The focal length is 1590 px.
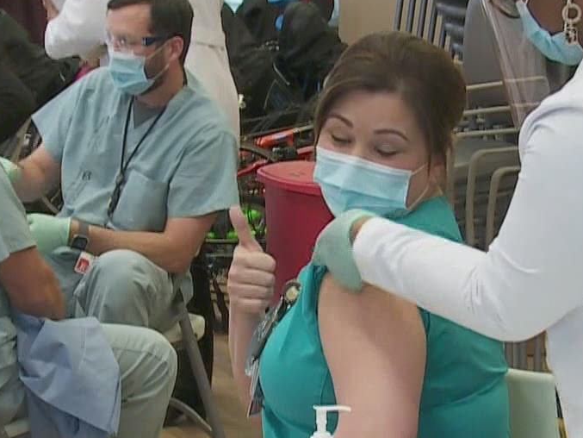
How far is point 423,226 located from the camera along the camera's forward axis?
7.36 ft

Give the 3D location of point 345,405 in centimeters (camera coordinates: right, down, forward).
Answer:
(7, 24, 208)

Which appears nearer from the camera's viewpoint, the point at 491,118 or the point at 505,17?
the point at 505,17

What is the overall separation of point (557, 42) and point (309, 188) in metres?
2.39

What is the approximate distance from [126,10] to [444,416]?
2138 mm

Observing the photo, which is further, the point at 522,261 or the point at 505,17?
the point at 505,17

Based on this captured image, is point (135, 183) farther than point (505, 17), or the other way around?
point (135, 183)

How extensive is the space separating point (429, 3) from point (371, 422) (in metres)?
3.80

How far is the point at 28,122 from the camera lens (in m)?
4.92

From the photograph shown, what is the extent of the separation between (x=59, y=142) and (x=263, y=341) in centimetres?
217

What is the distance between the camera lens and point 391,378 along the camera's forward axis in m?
2.07

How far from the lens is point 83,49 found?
5.37 meters

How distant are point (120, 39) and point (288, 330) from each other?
2.00 meters

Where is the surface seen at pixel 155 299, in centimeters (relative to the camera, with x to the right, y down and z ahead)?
(-34, 20, 399)

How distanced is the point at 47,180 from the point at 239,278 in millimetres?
2209

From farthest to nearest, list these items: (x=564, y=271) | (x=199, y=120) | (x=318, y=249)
(x=199, y=120) > (x=318, y=249) > (x=564, y=271)

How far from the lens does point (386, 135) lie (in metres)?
2.23

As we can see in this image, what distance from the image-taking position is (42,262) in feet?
11.1

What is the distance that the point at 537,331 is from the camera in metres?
1.76

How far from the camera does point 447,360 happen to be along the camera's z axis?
2162 mm

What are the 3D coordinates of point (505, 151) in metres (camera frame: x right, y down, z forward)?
(0.55, -0.17, 4.12)

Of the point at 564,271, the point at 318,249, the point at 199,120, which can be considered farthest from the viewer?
the point at 199,120

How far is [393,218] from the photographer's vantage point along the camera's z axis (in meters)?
2.24
